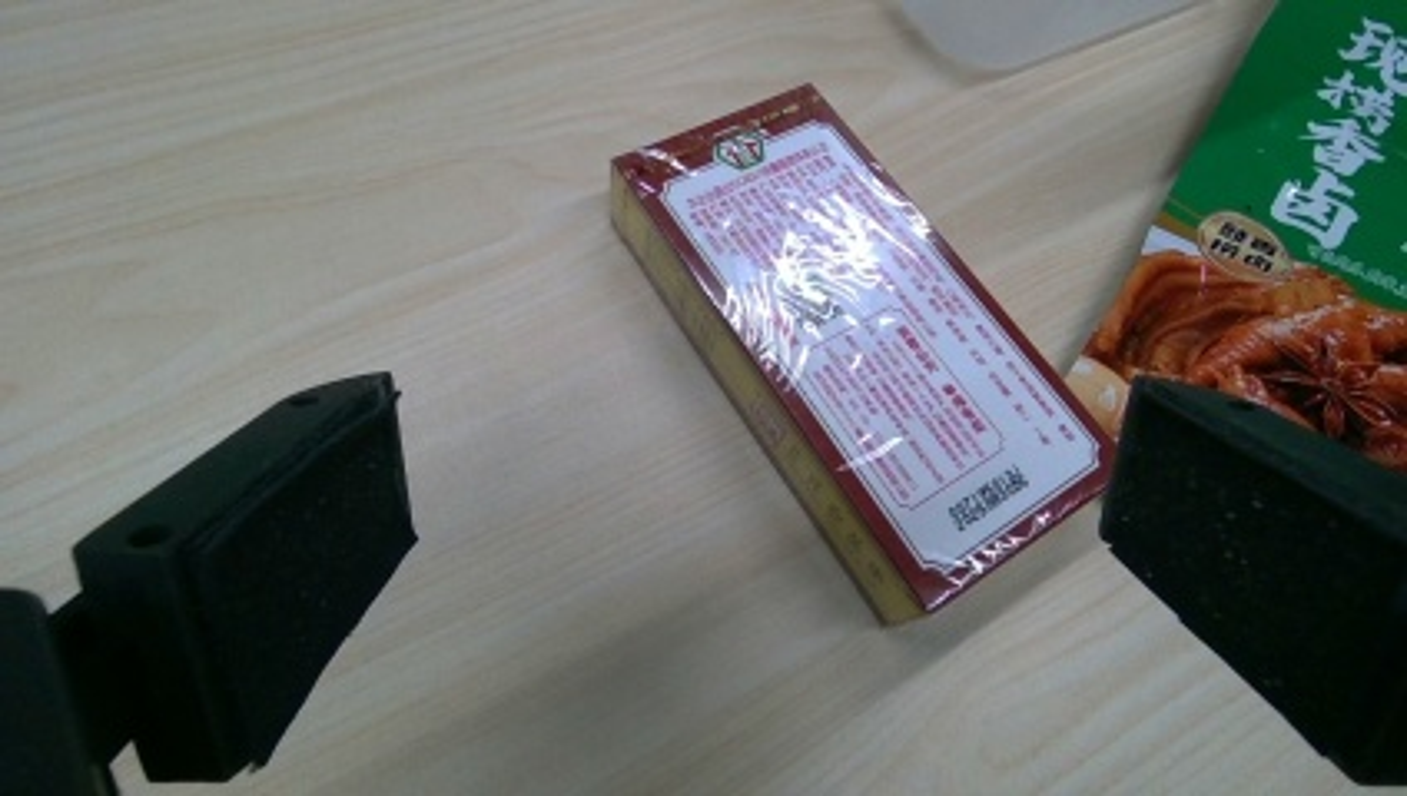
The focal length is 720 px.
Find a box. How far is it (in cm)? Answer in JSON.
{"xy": [864, 333], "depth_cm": 15.5}
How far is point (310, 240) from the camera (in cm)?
17.6
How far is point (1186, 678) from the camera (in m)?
0.155
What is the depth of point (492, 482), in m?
0.157
